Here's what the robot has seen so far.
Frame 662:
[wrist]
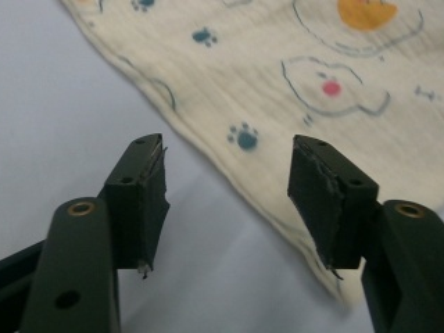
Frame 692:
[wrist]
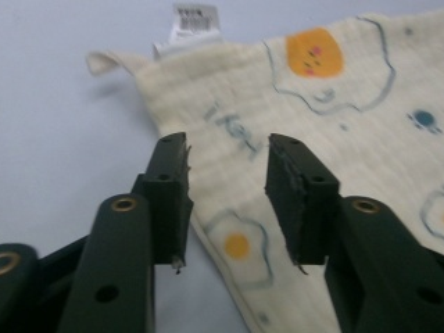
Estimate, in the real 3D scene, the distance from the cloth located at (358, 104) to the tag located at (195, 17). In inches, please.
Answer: 4.5 inches
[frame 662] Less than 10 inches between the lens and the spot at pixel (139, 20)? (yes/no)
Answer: yes
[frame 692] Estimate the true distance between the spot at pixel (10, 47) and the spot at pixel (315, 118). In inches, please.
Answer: 7.0 inches
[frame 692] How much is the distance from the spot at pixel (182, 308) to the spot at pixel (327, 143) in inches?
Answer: 3.9 inches
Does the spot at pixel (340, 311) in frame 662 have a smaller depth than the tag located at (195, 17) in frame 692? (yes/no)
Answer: yes
